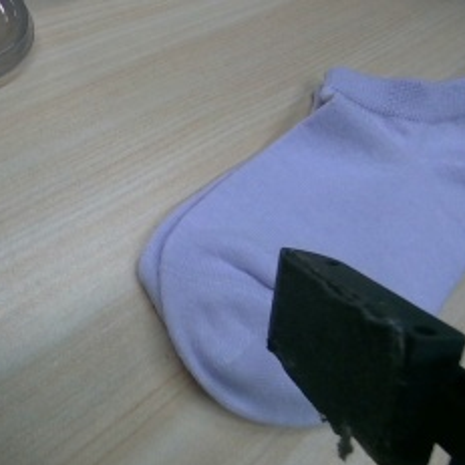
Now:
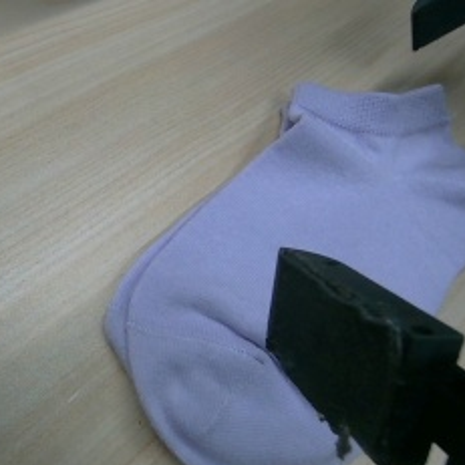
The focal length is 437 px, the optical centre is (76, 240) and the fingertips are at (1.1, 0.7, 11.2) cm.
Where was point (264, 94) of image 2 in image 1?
[297, 78]
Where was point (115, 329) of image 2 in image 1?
[148, 271]
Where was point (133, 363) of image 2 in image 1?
[164, 300]
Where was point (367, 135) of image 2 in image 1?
[396, 119]
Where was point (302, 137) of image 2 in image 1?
[333, 115]
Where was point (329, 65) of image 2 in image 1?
[363, 55]
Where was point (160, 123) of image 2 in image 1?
[197, 96]
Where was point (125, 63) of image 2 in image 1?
[167, 40]
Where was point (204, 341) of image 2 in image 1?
[230, 286]
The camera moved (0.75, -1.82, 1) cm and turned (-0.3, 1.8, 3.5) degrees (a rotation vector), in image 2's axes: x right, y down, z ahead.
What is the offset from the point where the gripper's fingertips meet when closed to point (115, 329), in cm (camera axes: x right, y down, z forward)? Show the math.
In image 1: (148, 271)
Lens distortion: small
With the camera's turn undone = (148, 271) rotated by (0.3, -1.8, -3.5) degrees = (136, 265)
Shift in y = 265 - 329 = -64 px
Pixels from centre = 265 - 240 = 25 px
Depth = (focal length × move down - pixels from centre × move ahead) / shift = (437 × (-1.82) - 25 × 1) / (-64) = (-795.34 - 25) / (-64) = -820.34 / (-64) = 12.8 cm
Right of the camera = (x - centre x) × depth / focal length = (115 - 76) × 12.8 / 437 = 1.1 cm
Down from the camera = (y - centre y) × depth / focal length = (329 - 240) × 12.8 / 437 = 2.6 cm
From the fingertips = (right, down, depth) - fingertips = (1.1, 2.6, 12.8) - (1.1, 0.7, 11.2) = (0.0, 1.9, 1.6) cm
Between the fingers? no
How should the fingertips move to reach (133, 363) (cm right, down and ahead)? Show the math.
In image 1: (164, 300)
Lens distortion: small
With the camera's turn undone = (164, 300) rotated by (0.3, -1.8, -3.5) degrees = (153, 292)
Shift in y = 292 - 363 = -71 px
Pixels from centre = 292 - 240 = 52 px
Depth = (focal length × move down - pixels from centre × move ahead) / shift = (437 × (-1.82) - 52 × 1) / (-71) = (-795.34 - 52) / (-71) = -847.34 / (-71) = 11.9 cm
Right of the camera = (x - centre x) × depth / focal length = (133 - 76) × 11.9 / 437 = 1.6 cm
Down from the camera = (y - centre y) × depth / focal length = (363 - 240) × 11.9 / 437 = 3.3 cm
From the fingertips = (right, down, depth) - fingertips = (1.6, 3.3, 11.9) - (1.1, 0.7, 11.2) = (0.5, 2.6, 0.7) cm
Between the fingers? no
